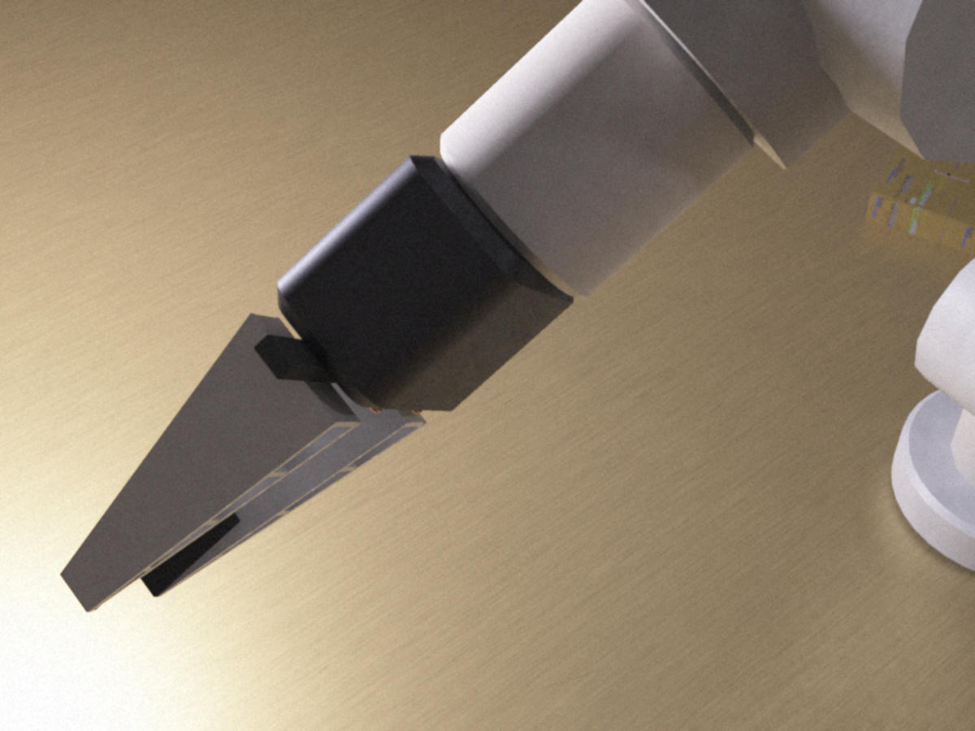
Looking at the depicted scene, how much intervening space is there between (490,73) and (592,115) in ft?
2.870

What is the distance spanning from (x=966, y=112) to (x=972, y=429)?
52.3cm

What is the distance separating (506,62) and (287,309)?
2.914ft

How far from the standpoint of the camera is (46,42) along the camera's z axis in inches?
49.66

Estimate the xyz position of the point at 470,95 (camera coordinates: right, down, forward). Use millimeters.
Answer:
(-14, -224, 1214)

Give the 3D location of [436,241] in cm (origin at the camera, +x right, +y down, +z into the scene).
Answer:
(-1.3, -3.3, 38.3)

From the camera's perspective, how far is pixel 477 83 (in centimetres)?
122.6

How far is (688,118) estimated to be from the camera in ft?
1.249

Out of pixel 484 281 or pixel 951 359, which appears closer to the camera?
pixel 484 281

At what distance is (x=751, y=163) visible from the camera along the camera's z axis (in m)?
1.154

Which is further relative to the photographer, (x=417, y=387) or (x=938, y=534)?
(x=938, y=534)

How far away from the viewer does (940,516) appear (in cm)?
86.6

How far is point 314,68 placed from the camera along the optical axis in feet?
4.064

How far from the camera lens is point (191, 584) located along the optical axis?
862mm

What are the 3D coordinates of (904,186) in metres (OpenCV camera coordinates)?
(0.313, -0.134, 1.095)

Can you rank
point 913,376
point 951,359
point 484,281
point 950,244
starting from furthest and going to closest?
point 950,244 > point 913,376 > point 951,359 > point 484,281

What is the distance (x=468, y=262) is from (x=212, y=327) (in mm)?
661

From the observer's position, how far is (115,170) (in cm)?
113.7

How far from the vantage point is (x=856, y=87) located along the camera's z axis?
36.3 centimetres

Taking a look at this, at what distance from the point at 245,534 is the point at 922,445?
558mm

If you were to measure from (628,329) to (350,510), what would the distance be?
0.245 m

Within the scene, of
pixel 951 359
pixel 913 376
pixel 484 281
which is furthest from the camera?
pixel 913 376
